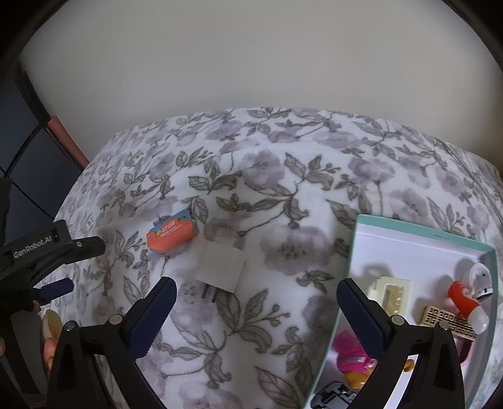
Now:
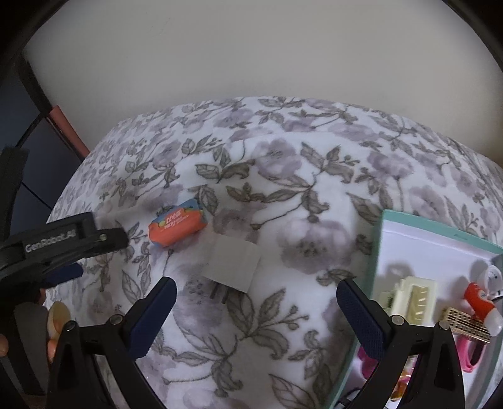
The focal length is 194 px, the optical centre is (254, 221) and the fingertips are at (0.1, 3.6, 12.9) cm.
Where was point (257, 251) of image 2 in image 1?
[243, 256]
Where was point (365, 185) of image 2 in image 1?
[344, 191]
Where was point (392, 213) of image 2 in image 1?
[368, 218]
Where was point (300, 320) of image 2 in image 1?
[281, 317]
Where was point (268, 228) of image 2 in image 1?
[253, 235]
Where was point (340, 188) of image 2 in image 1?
[321, 195]
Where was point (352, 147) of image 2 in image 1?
[334, 154]
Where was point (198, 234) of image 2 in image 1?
[191, 241]
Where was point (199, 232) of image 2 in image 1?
[191, 239]
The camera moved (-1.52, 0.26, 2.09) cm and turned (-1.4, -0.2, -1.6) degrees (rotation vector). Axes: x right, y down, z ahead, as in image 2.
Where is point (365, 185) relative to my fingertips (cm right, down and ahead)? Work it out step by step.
In image 1: (344, 191)
Lens distortion: too large to triangulate
Estimated depth ≈ 19.4 cm
Right of the camera ≈ 12.7 cm
Down from the camera ≈ -4.2 cm
Offset = (right, down, depth) - fingertips = (12.7, -4.2, 19.4) - (0.1, 3.6, 12.9) = (12.6, -7.8, 6.5) cm
Between the fingers? no
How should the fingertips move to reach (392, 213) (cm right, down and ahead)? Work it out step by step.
In image 1: (368, 218)
Lens distortion: too large to triangulate
Estimated depth ≈ 14.4 cm
Right of the camera ≈ 12.5 cm
Down from the camera ≈ -0.7 cm
Offset = (right, down, depth) - fingertips = (12.5, -0.7, 14.4) - (0.1, 3.6, 12.9) = (12.4, -4.3, 1.5) cm
Between the fingers? no
